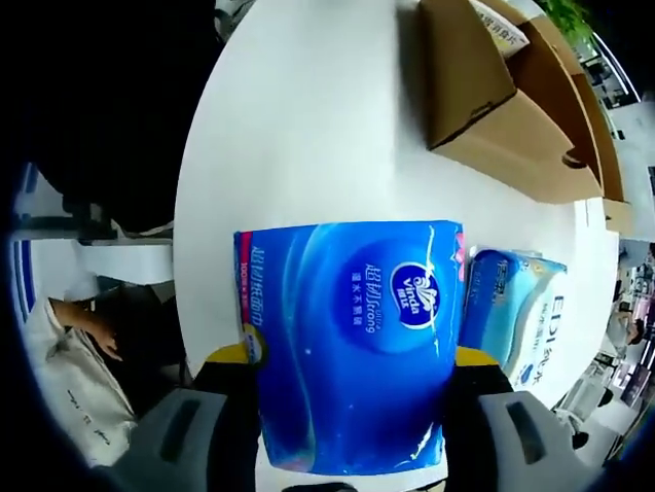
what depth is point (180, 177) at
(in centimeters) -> around 13.0 cm
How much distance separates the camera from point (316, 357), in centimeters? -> around 6.6 cm
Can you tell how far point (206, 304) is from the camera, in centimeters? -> around 13.4 cm
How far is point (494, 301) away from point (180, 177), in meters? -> around 0.239 m
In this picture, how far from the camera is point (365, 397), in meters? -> around 0.063 m
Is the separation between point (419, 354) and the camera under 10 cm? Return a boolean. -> true
